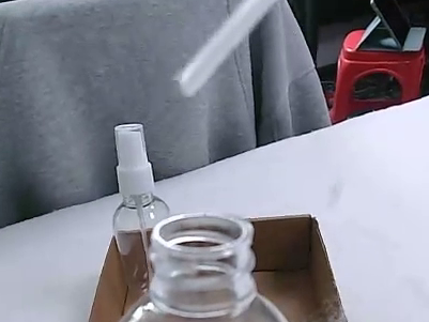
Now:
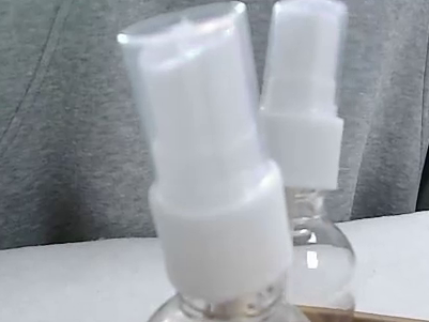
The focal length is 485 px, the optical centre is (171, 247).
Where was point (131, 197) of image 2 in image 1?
[66, 181]
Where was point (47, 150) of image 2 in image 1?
[4, 161]
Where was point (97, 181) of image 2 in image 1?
[42, 174]
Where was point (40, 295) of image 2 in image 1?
[24, 252]
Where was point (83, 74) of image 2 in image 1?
[17, 111]
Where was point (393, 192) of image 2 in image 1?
[236, 139]
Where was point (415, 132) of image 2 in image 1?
[240, 99]
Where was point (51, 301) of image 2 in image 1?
[32, 254]
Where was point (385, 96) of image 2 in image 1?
[215, 80]
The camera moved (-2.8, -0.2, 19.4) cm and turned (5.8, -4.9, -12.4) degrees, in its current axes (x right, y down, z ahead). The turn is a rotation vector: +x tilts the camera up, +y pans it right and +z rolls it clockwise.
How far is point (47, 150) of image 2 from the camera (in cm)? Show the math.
Same point in image 1: (4, 161)
Lens distortion: small
With the camera's turn undone = (4, 161) rotated by (-5.8, 4.9, 12.4) degrees = (67, 184)
Disparity in y = 184 - 150 = 34 px
Pixels from centre = 184 - 247 = -63 px
Depth = (focal length · move down - pixels from centre · move ahead) / disparity = (485 · (-0.2) - (-63) · 19.4) / 34 = (-97 - (-1222.2)) / 34 = 1125.2 / 34 = 33.1 cm
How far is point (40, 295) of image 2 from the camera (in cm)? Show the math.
Same point in image 1: (24, 252)
Lens distortion: small
With the camera's turn undone = (24, 252) rotated by (-5.8, 4.9, 12.4) degrees = (65, 274)
Disparity in x = 65 - 40 = 25 px
Pixels from centre = 65 - 171 = -106 px
Depth = (focal length · move right - pixels from centre · move ahead) / disparity = (485 · (-2.8) - (-106) · 19.4) / 25 = (-1358 - (-2056.4)) / 25 = 698.4 / 25 = 27.9 cm
